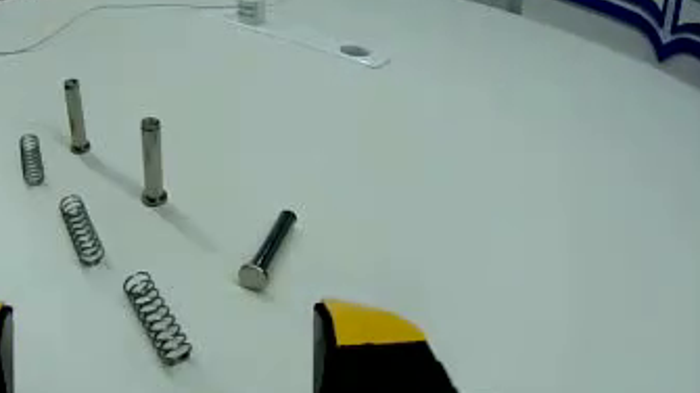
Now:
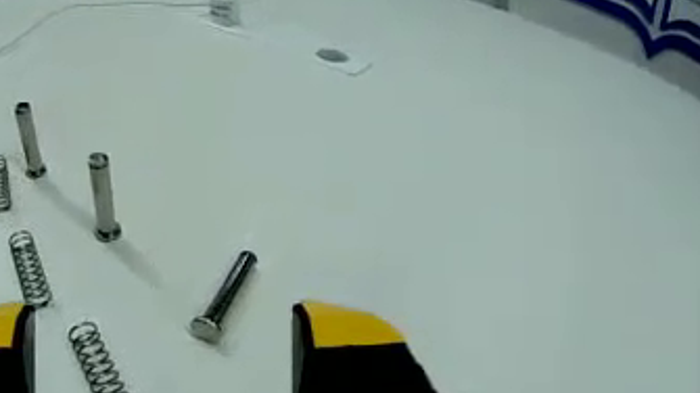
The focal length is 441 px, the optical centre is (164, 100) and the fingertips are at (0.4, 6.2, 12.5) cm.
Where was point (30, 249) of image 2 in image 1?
[81, 212]
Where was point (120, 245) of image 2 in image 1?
[166, 209]
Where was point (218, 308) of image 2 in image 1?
[264, 256]
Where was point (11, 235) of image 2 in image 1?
[61, 199]
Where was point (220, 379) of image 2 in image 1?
[268, 326]
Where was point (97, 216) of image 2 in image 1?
[145, 183]
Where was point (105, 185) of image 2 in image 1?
[155, 152]
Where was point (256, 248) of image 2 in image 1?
[294, 210]
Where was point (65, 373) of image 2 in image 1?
[119, 323]
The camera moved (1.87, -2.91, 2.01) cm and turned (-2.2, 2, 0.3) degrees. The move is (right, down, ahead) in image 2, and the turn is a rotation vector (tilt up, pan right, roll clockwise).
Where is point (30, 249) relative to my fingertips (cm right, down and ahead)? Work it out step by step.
Same point in image 1: (81, 212)
Lens distortion: too large to triangulate
Depth ~ 24.3 cm
Right of the camera ~ -8.0 cm
Down from the camera ~ 8.9 cm
From the fingertips = (right, down, depth) - fingertips = (-8.0, 8.9, 24.3) - (0.4, 6.2, 12.5) = (-8.4, 2.7, 11.8) cm
Between the fingers? no
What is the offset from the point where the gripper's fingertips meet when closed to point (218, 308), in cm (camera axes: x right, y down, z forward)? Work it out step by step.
Same point in image 1: (264, 256)
Lens distortion: too large to triangulate
Depth ~ 20.0 cm
Right of the camera ~ 2.7 cm
Down from the camera ~ 10.3 cm
From the fingertips = (right, down, depth) - fingertips = (2.7, 10.3, 20.0) - (0.4, 6.2, 12.5) = (2.3, 4.1, 7.5) cm
Between the fingers? no
